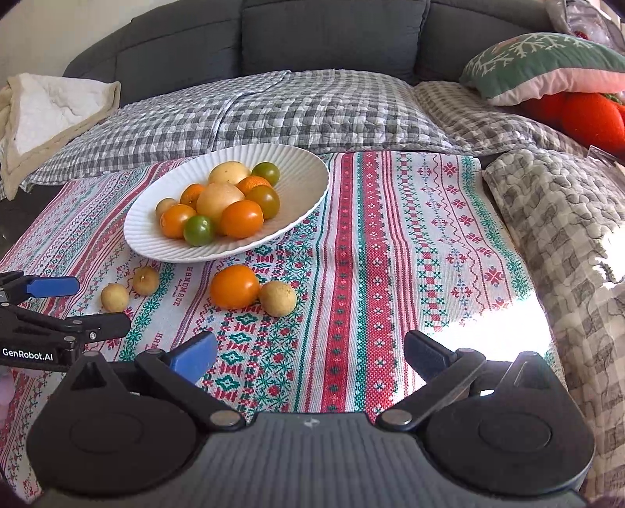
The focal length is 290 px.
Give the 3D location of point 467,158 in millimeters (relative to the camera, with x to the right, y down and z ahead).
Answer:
(190, -129, 298)

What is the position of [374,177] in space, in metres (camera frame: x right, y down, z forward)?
(0.075, -0.102, 0.322)

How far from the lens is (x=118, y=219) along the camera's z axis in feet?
1.043

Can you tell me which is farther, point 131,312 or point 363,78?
point 363,78

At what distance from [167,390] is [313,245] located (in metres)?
0.187

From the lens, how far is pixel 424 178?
313 millimetres

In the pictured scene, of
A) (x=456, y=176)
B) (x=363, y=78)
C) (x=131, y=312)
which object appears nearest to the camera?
(x=131, y=312)

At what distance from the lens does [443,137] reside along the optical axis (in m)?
0.345

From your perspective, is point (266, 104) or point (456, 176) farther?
point (266, 104)

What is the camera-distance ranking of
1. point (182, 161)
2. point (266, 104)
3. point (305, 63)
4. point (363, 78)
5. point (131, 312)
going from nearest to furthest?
point (131, 312) → point (182, 161) → point (266, 104) → point (363, 78) → point (305, 63)

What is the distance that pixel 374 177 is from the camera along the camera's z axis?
1.056 ft

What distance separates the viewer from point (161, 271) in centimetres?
25.2

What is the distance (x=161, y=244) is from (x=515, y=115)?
20.05 inches

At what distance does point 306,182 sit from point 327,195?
0.125ft

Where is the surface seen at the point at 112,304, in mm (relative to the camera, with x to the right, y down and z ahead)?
(-171, 34, 209)

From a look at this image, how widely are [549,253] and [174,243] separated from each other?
34.5cm

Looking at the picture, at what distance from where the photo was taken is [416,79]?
2.242 ft

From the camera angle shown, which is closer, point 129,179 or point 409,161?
point 409,161

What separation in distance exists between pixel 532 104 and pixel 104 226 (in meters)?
0.687

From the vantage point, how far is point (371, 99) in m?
0.417

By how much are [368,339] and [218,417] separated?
0.138 m

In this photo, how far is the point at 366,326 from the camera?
190 mm

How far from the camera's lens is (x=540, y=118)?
337 millimetres
